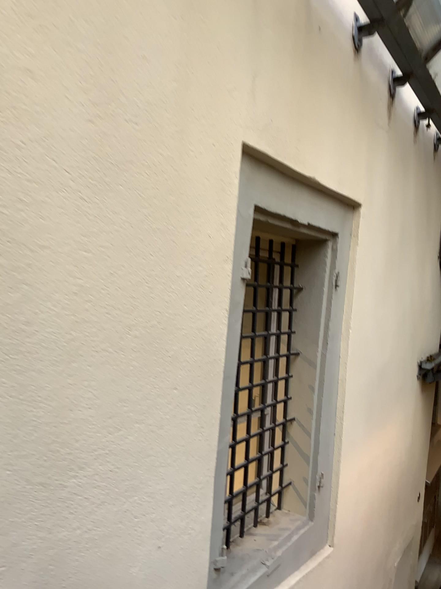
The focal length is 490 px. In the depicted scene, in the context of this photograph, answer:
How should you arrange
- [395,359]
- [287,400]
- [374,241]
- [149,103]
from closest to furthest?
[149,103] < [287,400] < [374,241] < [395,359]

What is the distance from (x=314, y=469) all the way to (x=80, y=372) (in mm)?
1691

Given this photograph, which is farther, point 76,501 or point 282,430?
point 282,430

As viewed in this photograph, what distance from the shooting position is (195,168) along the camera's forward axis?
1288 mm

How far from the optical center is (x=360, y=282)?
2.56 m

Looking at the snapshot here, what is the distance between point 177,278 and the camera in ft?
4.14

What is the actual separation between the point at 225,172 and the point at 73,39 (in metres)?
0.58

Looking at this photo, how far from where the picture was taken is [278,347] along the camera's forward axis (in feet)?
7.56

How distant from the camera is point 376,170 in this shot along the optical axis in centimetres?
264

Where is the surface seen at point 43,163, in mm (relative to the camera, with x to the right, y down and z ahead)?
(-324, -236, 894)

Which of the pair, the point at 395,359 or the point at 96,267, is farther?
the point at 395,359

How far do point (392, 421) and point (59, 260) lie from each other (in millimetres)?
2951

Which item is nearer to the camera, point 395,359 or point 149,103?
point 149,103

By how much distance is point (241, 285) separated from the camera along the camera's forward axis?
67.5 inches

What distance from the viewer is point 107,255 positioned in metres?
1.05

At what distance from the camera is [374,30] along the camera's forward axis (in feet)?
7.37

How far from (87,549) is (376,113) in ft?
7.88

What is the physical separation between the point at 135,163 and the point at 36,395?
1.76 feet

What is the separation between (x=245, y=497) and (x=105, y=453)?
1173 mm

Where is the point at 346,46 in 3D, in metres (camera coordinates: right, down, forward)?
(0.55, -1.07, 2.13)

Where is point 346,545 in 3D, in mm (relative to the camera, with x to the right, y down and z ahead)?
(689, 1386, 2693)

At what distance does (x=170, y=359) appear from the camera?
4.17ft

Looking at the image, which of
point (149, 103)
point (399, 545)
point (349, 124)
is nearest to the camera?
point (149, 103)
